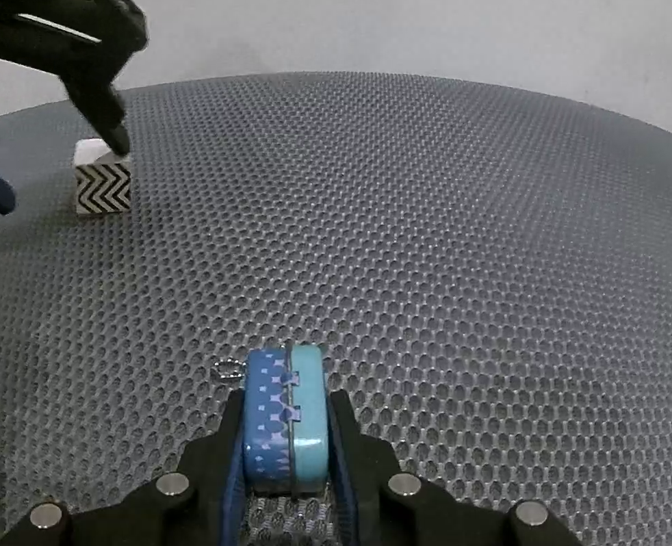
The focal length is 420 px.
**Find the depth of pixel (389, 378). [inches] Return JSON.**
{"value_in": 6.3}

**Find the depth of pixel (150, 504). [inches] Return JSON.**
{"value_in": 2.5}

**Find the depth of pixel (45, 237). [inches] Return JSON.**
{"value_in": 8.3}

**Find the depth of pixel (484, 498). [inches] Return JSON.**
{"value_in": 5.0}

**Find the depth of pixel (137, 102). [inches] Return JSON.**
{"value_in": 13.2}

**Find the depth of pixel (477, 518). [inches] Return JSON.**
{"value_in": 2.7}

